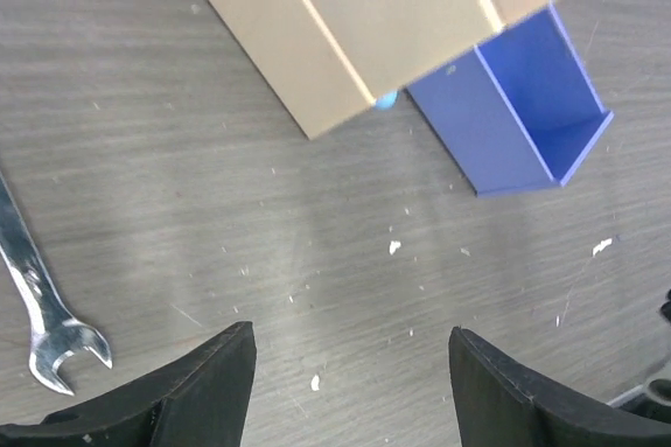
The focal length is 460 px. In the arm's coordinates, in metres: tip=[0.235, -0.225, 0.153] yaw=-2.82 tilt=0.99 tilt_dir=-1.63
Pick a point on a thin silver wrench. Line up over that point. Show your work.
Thin silver wrench: pixel (60, 335)
Going straight down, the gripper lands at: (237, 311)
Gap right in the image: about -0.089 m
Gap up in the image: about -0.010 m
Image right, in the arm's axes = (cos(yaw), sin(yaw)) = (cos(-2.82), sin(-2.82)) = (-0.949, -0.316)
Image up, in the arm's axes = (-sin(yaw), cos(yaw)) = (0.316, -0.949)
Move = gap right * image right + gap up * image up = -0.089 * (-0.949, -0.316) + (-0.010) * (0.316, -0.949) = (0.081, 0.038) m
Goal = tip + move = (0.235, -0.225) + (0.081, 0.038) = (0.316, -0.187) m
Length of the move = sqrt(0.081^2 + 0.038^2) = 0.089 m
Already lined up (within 0.02 m)? 0.089 >= 0.02, so no
